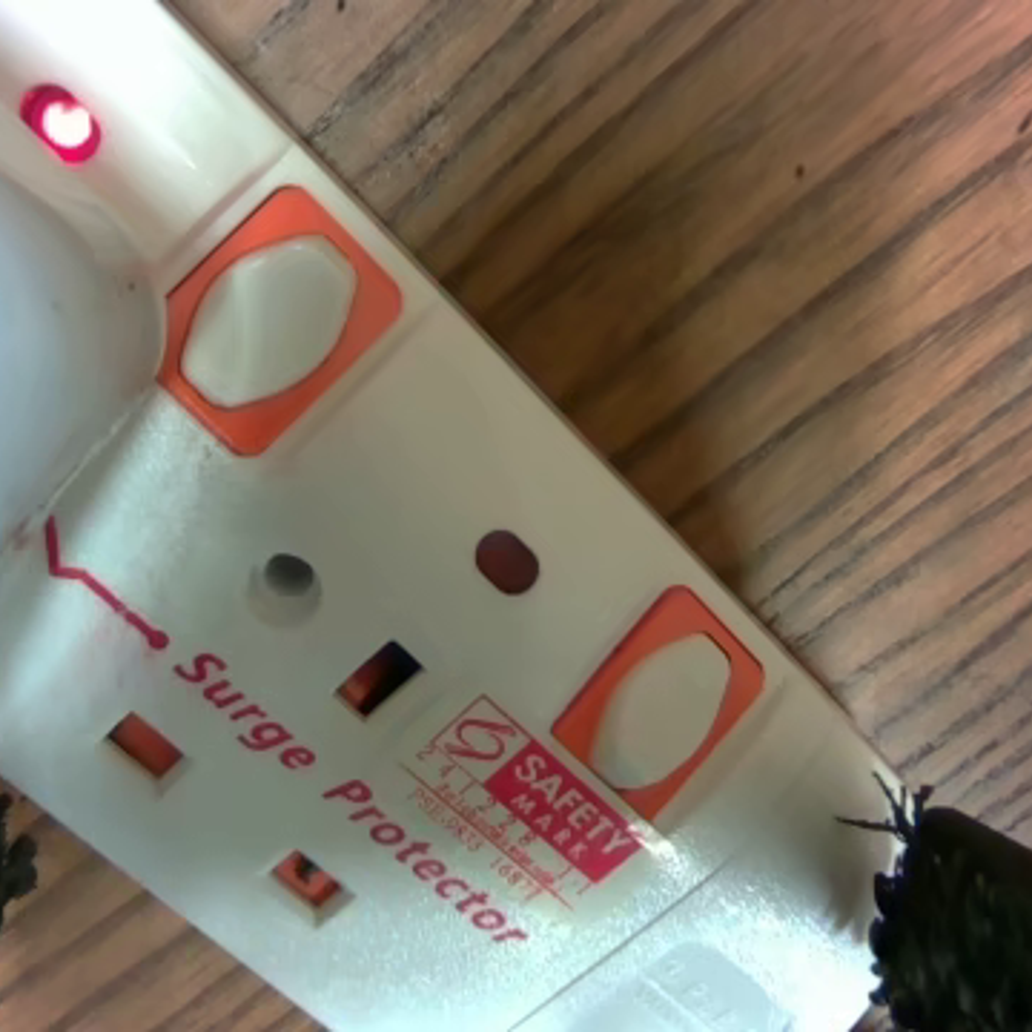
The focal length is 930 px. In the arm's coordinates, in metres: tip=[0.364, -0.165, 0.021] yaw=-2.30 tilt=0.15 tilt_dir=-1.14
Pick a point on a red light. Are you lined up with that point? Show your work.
Red light: pixel (55, 116)
Where the gripper would land: (451, 849)
Gap right in the image ≈ -0.033 m
Gap up in the image ≈ 0.070 m
Image right, in the arm's axes = (cos(yaw), sin(yaw)) = (cos(-2.30), sin(-2.30)) = (-0.666, -0.746)
Image up, in the arm's axes = (-sin(yaw), cos(yaw)) = (0.746, -0.666)
Move = gap right × image right + gap up × image up = -0.033 × (-0.666, -0.746) + 0.070 × (0.746, -0.666) = (0.074, -0.022) m
New position = tip + move = (0.364, -0.165) + (0.074, -0.022) = (0.438, -0.187) m
Length of the move = √(0.074² + (-0.022)²) = 0.077 m
Lined up (within 0.02 m)? 0.077 ≥ 0.02, so no
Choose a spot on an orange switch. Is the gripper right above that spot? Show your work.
Orange switch: pixel (655, 712)
Where the gripper would land: (451, 849)
Gap right in the image ≈ 0.021 m
Gap up in the image ≈ 0.014 m
Image right, in the arm's axes = (cos(yaw), sin(yaw)) = (cos(-2.30), sin(-2.30)) = (-0.666, -0.746)
Image up, in the arm's axes = (-sin(yaw), cos(yaw)) = (0.746, -0.666)
Move = gap right × image right + gap up × image up = 0.021 × (-0.666, -0.746) + 0.014 × (0.746, -0.666) = (-0.004, -0.025) m
New position = tip + move = (0.364, -0.165) + (-0.004, -0.025) = (0.360, -0.190) m
Length of the move = √((-0.004)² + (-0.025)²) = 0.025 m
Lined up (within 0.02 m)? 0.025 ≥ 0.02, so no
